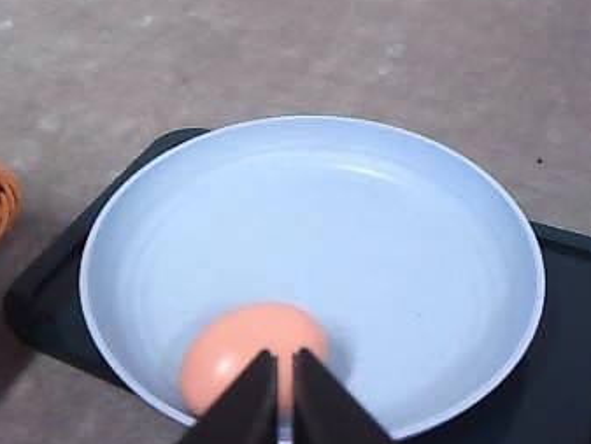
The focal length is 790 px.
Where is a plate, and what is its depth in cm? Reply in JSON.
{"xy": [362, 223], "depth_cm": 39.0}
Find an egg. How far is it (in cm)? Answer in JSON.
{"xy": [272, 325], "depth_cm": 29.6}
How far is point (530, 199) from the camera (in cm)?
41.6
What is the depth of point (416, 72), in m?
0.512
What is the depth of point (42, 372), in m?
0.340
